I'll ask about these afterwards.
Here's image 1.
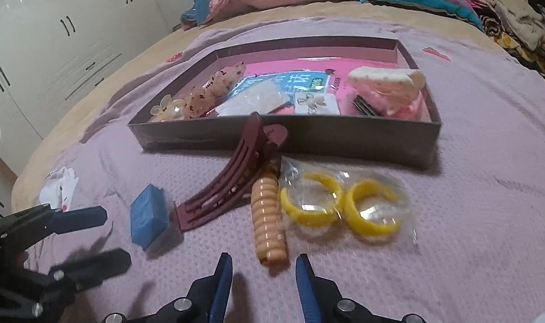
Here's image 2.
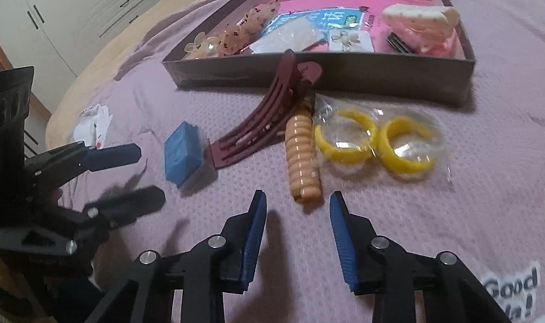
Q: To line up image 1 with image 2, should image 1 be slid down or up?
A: up
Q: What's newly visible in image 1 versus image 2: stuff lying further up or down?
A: up
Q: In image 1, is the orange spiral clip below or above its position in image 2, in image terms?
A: below
